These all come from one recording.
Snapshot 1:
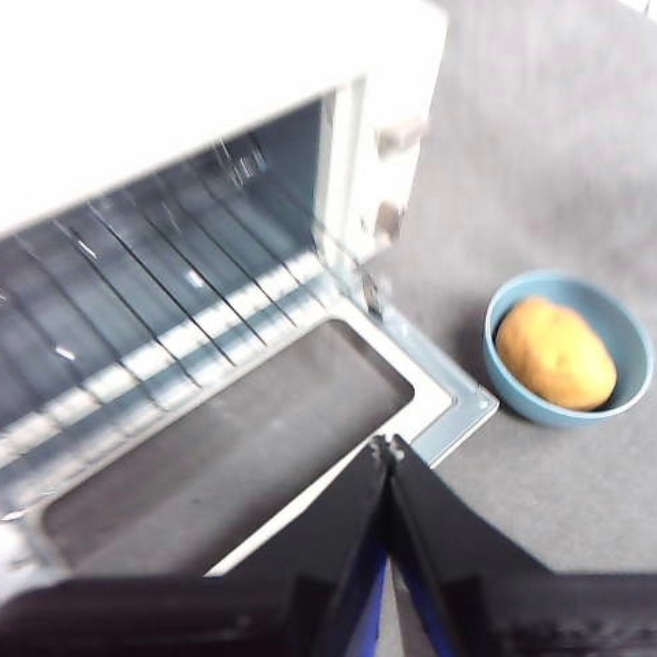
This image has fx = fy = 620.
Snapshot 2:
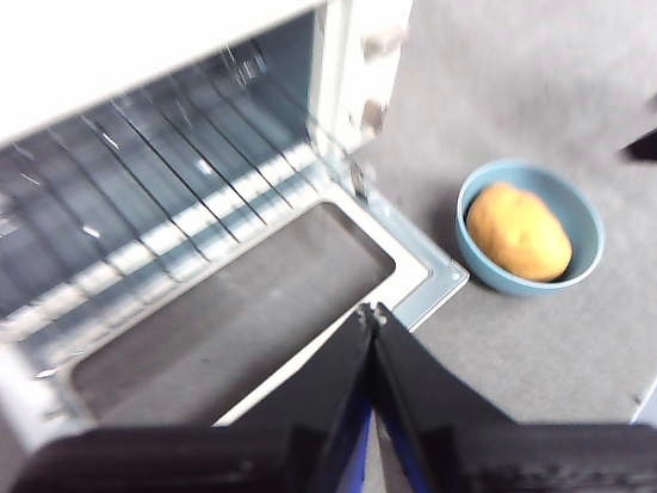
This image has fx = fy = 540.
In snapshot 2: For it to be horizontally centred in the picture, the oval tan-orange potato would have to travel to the left.
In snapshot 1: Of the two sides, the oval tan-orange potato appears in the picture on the right.
